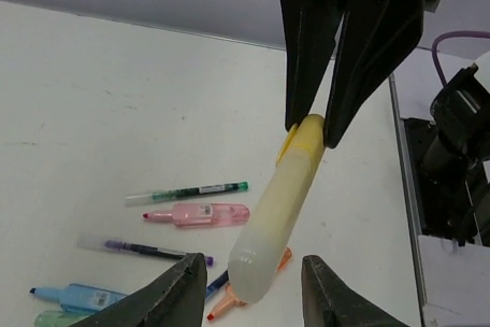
1. Sideways, where's the blue marker seen at [75, 298] compared to the fingertips?
1) left by 6.9 inches 2) right by 6.9 inches
1
2. Sideways, where's the green marker seen at [149, 197] compared to the fingertips?
1) left by 5.1 inches 2) right by 5.1 inches
1
3. Sideways, where's the pink marker seen at [185, 215] compared to the fingertips?
1) left by 3.4 inches 2) right by 3.4 inches
1
4. Sideways, where's the orange marker seen at [224, 301] compared to the fingertips?
1) left by 1.5 inches 2) right by 1.5 inches
1
5. How far forward must the end effector still travel before its fingertips come level with the blue marker seen at [75, 298]?
1) 6.8 inches 2) 2.6 inches 3) 1.6 inches 4) 4.2 inches
4
